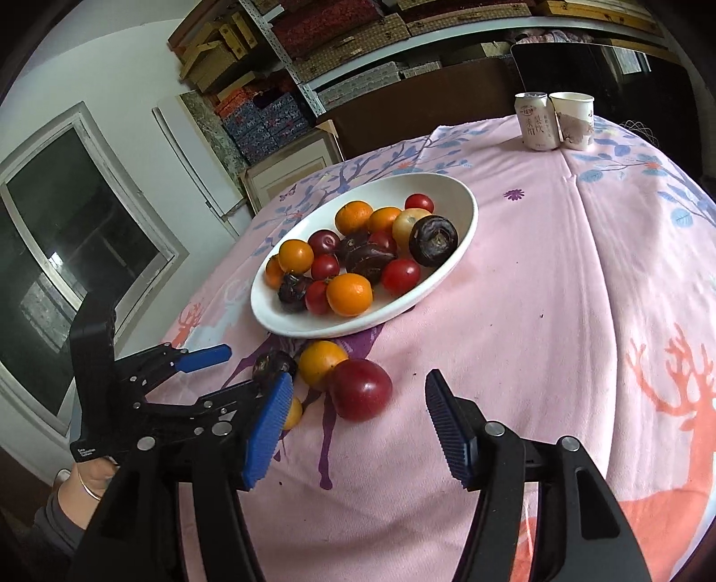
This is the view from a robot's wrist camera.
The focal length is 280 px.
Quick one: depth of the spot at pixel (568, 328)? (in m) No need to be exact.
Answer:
0.14 m
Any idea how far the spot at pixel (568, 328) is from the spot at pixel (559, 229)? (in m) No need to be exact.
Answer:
0.11 m
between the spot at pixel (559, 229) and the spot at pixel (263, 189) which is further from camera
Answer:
the spot at pixel (263, 189)
